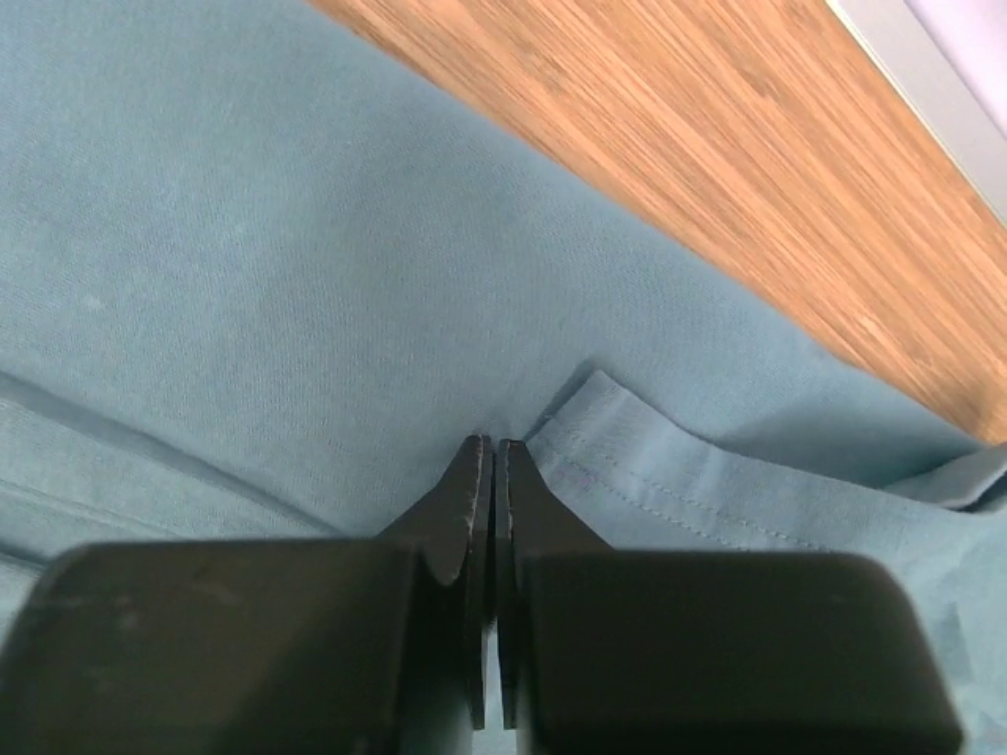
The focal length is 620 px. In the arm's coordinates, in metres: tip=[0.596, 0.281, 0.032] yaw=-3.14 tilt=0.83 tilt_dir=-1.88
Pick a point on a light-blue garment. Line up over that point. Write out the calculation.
Light-blue garment: at (288, 274)
Spot straight below the gripper: (488, 447)
Gap right in the image ≈ -0.046 m
Gap up in the image ≈ 0.041 m
Image right, in the arm's axes = (cos(yaw), sin(yaw)) = (cos(-3.14), sin(-3.14)) = (-1.000, -0.002)
Image up, in the arm's axes = (-sin(yaw), cos(yaw)) = (0.002, -1.000)
Move = gap right × image right + gap up × image up = -0.046 × (-1.000, -0.002) + 0.041 × (0.002, -1.000) = (0.046, -0.041) m
Target = tip + move = (0.596, 0.281) + (0.046, -0.041) = (0.642, 0.240) m
Length of the move = √(0.046² + (-0.041)²) = 0.062 m
Lined up to begin with (within 0.02 m)? 0.062 ≥ 0.02, so no
